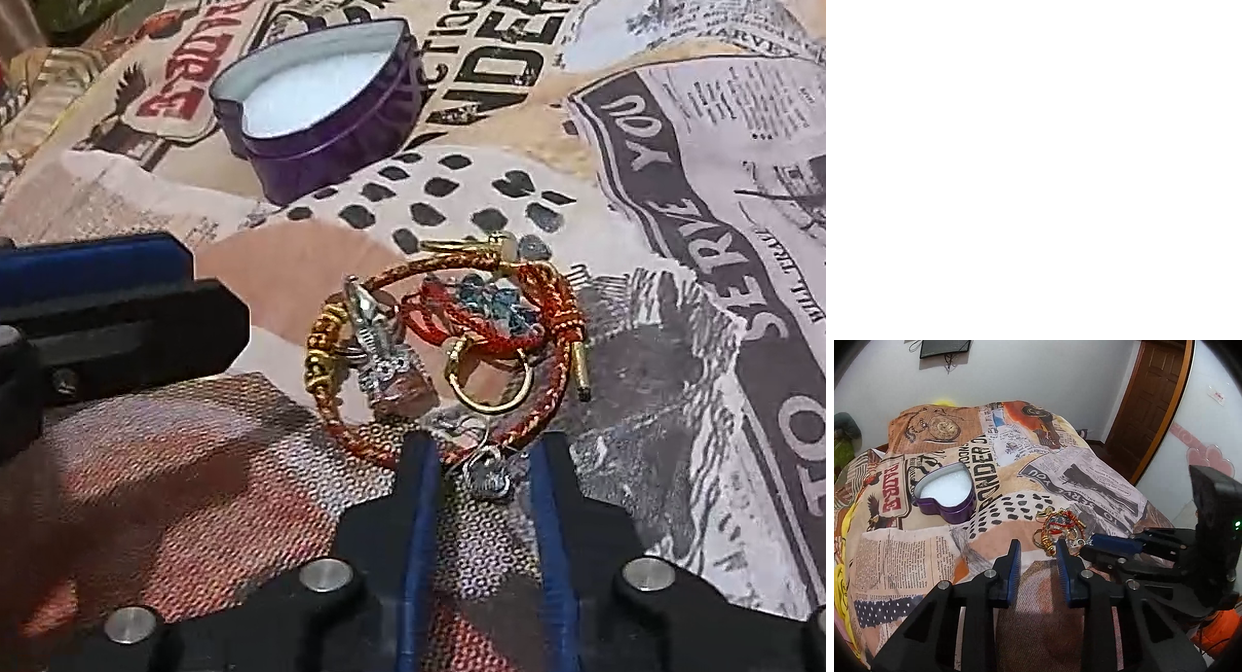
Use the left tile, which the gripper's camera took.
| depth reading for the point at [694, 418] (inches) | 4.8 |
| estimated 3D distance, the small silver charm located at [490, 473] to the point at [694, 418] (inches) | 1.7 |
| lens-to-point at [590, 305] distance (inches) | 5.9 |
| distance from camera to the point at [225, 155] (inches) | 11.8 |
| the small silver charm located at [490, 473] observed depth (inches) | 4.8 |
